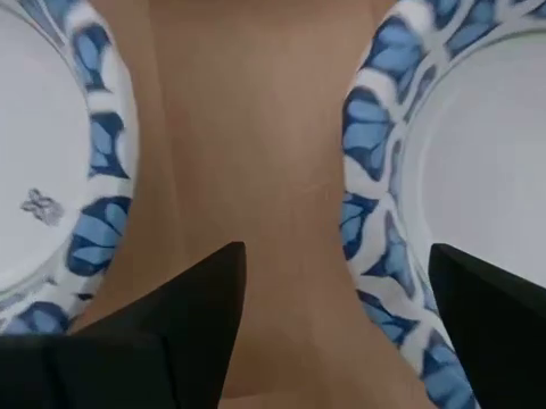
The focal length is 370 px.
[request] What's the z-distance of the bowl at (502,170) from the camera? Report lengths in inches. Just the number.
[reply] 5.5
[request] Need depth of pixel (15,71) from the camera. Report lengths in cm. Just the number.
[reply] 15.6
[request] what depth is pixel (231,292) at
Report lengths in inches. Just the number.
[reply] 3.9
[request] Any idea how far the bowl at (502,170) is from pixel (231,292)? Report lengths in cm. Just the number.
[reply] 11.6
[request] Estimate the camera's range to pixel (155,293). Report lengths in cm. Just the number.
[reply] 7.6
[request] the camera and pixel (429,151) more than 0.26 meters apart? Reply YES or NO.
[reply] NO.
